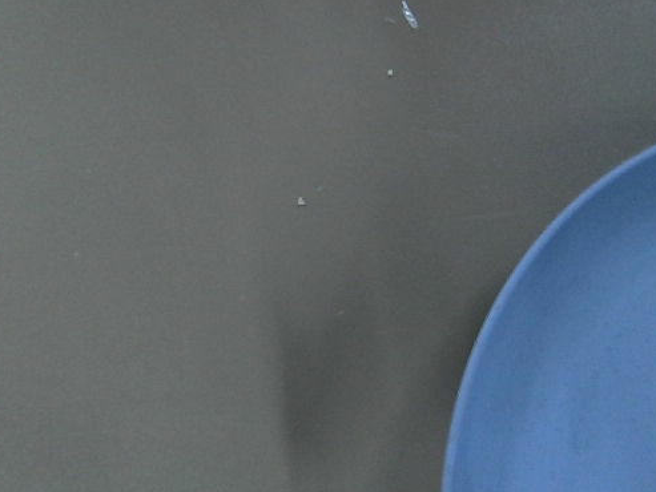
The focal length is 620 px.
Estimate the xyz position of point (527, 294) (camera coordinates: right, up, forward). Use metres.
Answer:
(0.057, -0.014, 0.177)

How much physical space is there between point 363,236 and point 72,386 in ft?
0.33

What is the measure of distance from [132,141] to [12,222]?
44 mm

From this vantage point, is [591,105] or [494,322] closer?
[494,322]

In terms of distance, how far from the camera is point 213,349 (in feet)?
0.63

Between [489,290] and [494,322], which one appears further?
[489,290]

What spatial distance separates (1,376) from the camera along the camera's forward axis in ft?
0.61

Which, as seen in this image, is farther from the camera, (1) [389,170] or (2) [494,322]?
(1) [389,170]

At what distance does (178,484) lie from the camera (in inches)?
7.31

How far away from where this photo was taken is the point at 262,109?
0.668 ft

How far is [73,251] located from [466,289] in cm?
12.4

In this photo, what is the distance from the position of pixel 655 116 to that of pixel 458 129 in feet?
0.23

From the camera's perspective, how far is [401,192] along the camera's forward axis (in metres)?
0.20

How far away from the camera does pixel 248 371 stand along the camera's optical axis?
7.54 inches

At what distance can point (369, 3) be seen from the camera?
8.30 inches

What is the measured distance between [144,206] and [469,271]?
0.346 ft

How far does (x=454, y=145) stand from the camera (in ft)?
0.67

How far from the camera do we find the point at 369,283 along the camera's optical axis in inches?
7.76

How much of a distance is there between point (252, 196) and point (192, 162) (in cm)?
2.2

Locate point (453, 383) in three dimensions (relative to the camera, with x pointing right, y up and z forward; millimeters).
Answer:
(39, -43, 194)

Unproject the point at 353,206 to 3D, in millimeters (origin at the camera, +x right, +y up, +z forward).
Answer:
(8, 13, 200)
